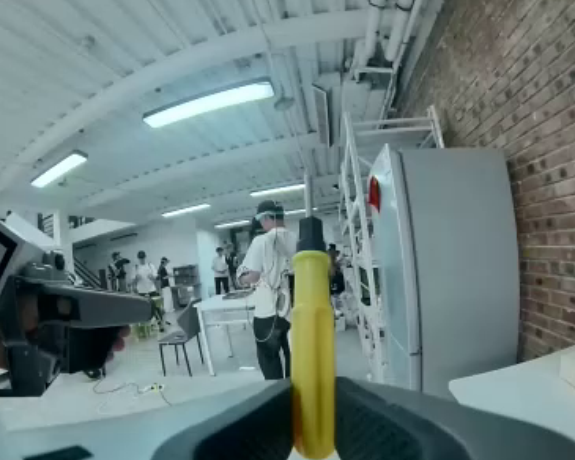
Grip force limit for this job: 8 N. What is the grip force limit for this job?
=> The grip force limit is 8 N.
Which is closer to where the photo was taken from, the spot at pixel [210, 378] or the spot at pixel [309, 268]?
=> The spot at pixel [309, 268].
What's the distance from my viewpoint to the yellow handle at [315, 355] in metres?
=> It's 0.10m away.
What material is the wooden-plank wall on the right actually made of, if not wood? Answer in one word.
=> Brick
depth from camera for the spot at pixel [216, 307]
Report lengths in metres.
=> 2.09m.
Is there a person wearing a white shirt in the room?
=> Yes, there is.
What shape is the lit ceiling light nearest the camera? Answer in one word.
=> Rectangular
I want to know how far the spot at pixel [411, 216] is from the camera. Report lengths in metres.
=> The depth is 0.84m.
